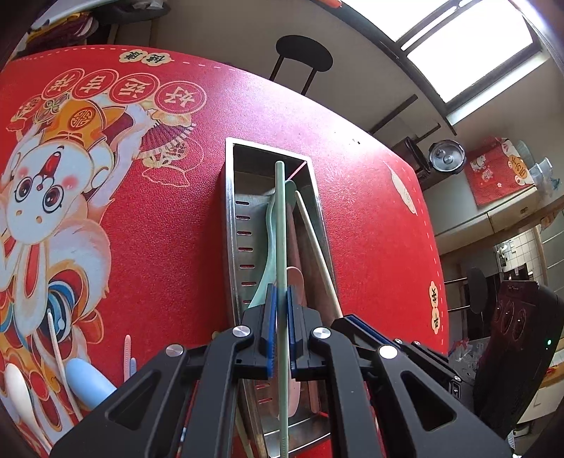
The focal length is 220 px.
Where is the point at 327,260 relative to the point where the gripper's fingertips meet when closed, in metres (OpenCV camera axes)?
(0.043, -0.011, 0.062)

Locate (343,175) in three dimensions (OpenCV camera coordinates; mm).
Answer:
(100, -93, 327)

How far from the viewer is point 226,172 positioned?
171 millimetres

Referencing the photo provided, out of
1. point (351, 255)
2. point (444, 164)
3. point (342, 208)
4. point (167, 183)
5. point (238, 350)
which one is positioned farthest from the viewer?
point (444, 164)

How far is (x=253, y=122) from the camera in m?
0.269

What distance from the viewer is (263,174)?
0.232 m

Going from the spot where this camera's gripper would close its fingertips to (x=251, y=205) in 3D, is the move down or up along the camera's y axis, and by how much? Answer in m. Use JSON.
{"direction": "up", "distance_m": 0.065}

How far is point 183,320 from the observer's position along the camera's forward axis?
0.151 metres

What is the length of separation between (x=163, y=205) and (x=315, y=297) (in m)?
0.166

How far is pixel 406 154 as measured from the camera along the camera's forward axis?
102.8cm

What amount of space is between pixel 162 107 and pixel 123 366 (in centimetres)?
27.6

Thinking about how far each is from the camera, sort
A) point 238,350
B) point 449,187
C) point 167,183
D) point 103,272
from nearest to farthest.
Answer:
point 238,350 < point 103,272 < point 167,183 < point 449,187

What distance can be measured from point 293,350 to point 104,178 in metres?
0.210

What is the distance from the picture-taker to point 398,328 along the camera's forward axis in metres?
0.273

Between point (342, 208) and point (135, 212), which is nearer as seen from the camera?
point (135, 212)

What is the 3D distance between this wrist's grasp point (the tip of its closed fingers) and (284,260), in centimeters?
1.9

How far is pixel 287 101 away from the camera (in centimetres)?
33.3

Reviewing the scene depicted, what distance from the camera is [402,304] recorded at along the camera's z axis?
29.6cm

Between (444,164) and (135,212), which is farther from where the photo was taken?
(444,164)

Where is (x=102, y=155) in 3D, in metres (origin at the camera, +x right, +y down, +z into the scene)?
(-0.179, -0.079, 0.152)

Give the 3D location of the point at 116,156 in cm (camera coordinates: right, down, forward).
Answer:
(-16.3, -7.8, 16.1)

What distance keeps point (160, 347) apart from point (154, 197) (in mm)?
129

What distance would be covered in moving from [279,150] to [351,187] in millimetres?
160

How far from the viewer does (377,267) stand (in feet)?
0.957

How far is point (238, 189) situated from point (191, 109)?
0.131 m

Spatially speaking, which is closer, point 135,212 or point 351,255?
point 135,212

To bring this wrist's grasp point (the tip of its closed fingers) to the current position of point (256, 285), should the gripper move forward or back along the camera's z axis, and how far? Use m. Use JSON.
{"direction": "forward", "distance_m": 0.063}
